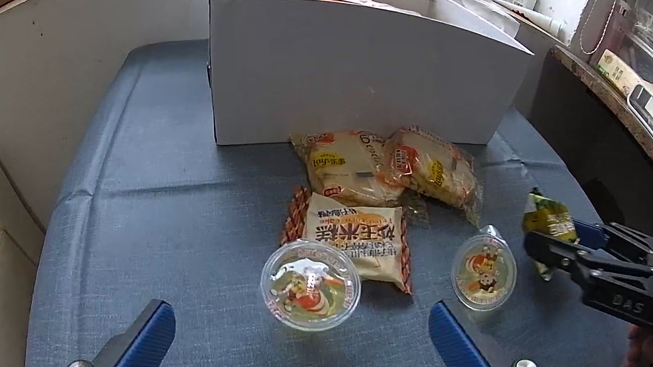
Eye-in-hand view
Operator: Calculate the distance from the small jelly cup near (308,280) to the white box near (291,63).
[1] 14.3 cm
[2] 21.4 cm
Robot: 1
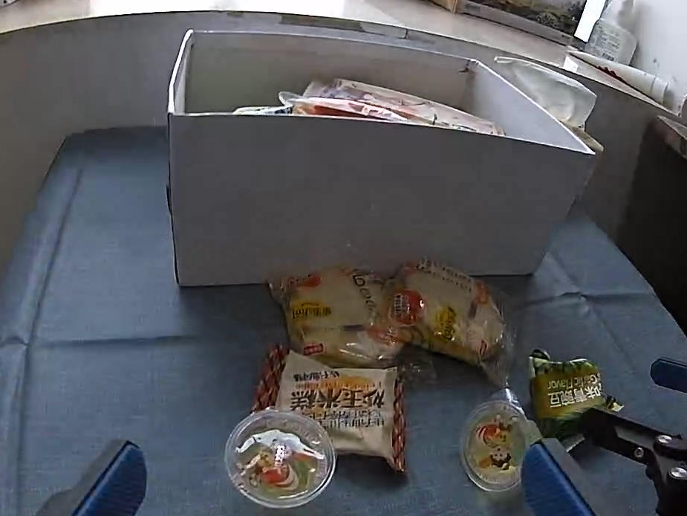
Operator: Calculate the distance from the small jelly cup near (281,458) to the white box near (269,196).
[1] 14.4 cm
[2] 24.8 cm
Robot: 1
